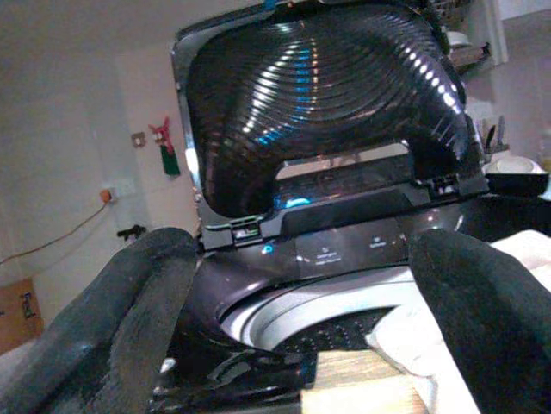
(1) How much farther from the camera is the spot at pixel (326, 242) than the spot at pixel (55, 326)? Answer in centimetres.
Solution: 54.2 centimetres
(2) Is it the case that the spot at pixel (323, 335) is closer to the camera than the spot at pixel (389, 109)? Return a boolean.
Solution: false
(3) Which of the two, the spot at pixel (376, 346) or the spot at pixel (297, 40), is further from the camera?
Solution: the spot at pixel (297, 40)
(4) How far away does the spot at pixel (493, 297) sit from the point where this was shot? Answer in centimetres.
Solution: 6.7 centimetres
